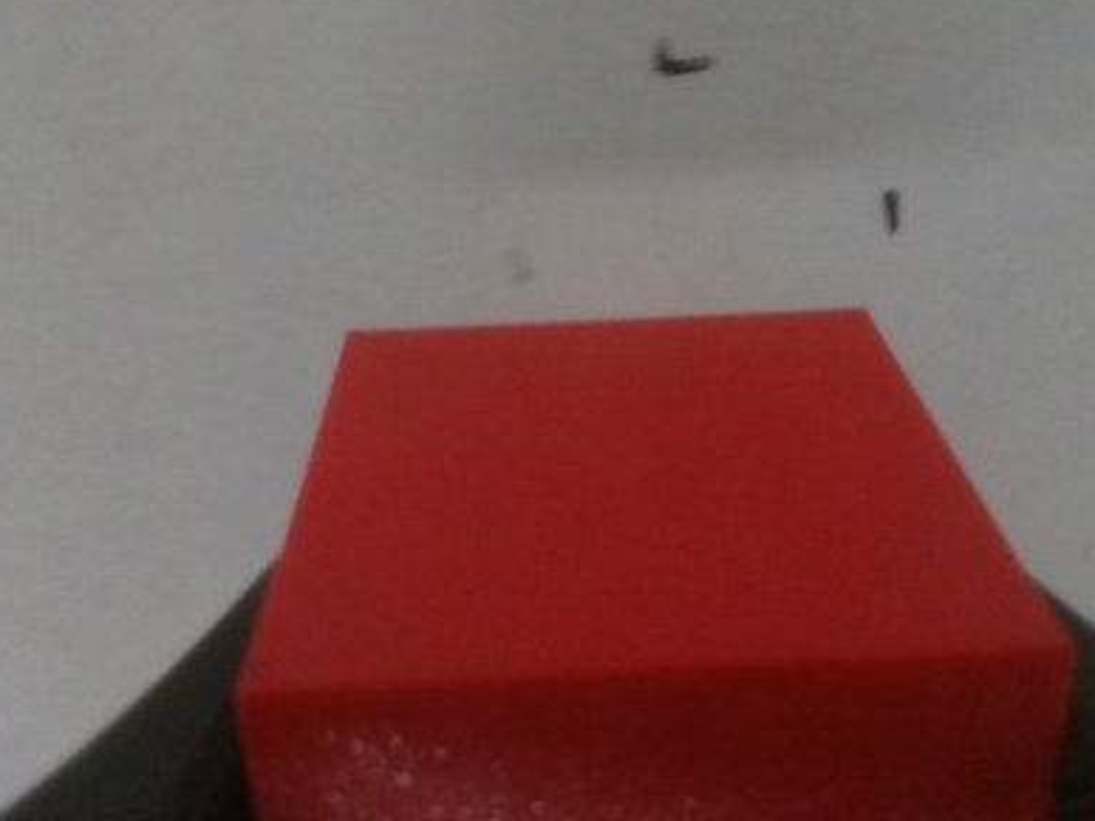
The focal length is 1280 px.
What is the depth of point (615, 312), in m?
0.175
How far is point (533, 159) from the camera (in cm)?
16.9
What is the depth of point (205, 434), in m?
0.178
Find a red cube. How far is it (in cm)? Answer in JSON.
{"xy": [655, 598], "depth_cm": 8.3}
